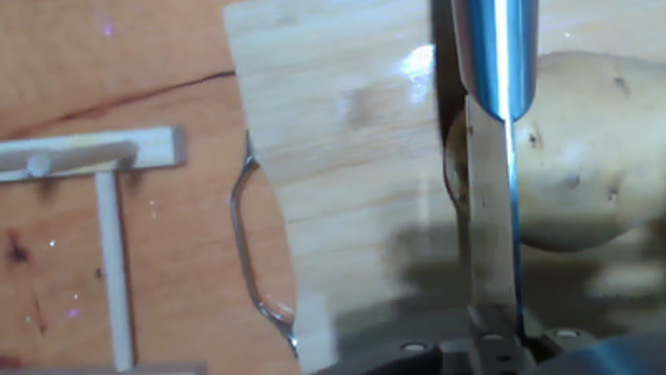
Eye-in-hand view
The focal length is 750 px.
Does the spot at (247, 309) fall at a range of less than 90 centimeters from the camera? Yes
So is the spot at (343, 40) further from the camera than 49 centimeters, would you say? No
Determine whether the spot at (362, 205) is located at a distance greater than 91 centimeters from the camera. No
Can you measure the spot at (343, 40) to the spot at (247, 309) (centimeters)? Approximately 14.7 centimeters
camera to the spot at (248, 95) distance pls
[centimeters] Approximately 37.3 centimeters
